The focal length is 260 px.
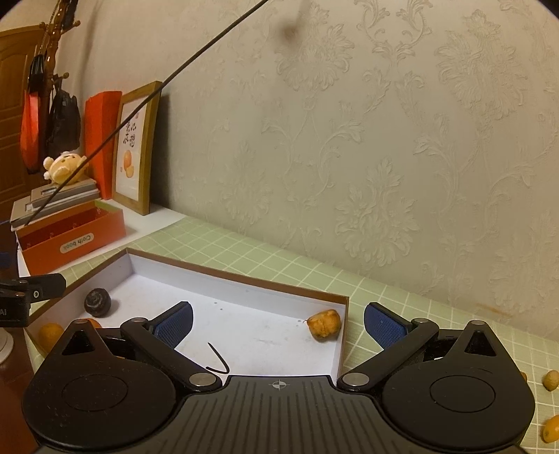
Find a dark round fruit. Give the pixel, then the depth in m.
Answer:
(98, 302), 0.268 m

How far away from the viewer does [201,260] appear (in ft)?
1.38

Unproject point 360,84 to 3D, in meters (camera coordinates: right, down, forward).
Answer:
(0.121, -0.233, 0.323)

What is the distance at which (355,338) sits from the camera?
28.2 cm

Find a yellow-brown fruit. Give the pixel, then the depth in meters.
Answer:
[323,325], 0.267 meters

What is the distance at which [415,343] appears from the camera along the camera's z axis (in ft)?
0.24

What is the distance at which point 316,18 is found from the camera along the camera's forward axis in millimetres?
309

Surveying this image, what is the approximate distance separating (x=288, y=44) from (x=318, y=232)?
1.113 ft

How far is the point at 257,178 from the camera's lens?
19.19 inches

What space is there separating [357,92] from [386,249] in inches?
9.81

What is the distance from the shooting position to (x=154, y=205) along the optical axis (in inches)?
26.93

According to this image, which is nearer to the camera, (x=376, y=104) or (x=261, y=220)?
(x=376, y=104)

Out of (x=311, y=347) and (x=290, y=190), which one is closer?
(x=311, y=347)

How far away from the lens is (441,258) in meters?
0.34

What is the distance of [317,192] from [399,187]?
0.455 feet

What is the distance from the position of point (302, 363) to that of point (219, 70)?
1.780 ft

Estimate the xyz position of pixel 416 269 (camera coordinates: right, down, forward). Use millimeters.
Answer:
(216, 44, 372)

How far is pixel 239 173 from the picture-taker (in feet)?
1.67

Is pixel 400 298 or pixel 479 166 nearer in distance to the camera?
pixel 479 166
